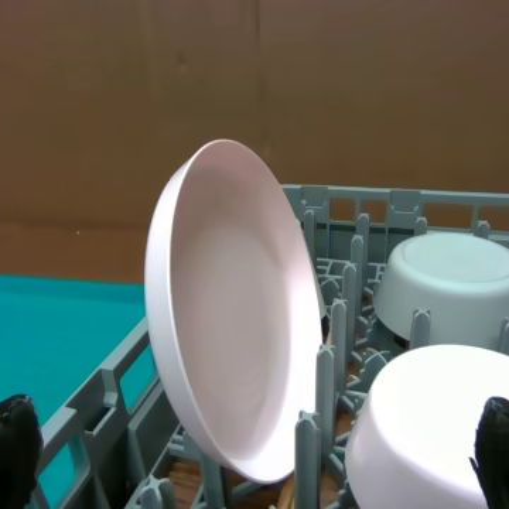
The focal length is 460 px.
- the white cup seen at (455, 276) camera distance: 31.8 cm
- left/right shift for the white cup seen at (455, 276): right by 13.8 cm
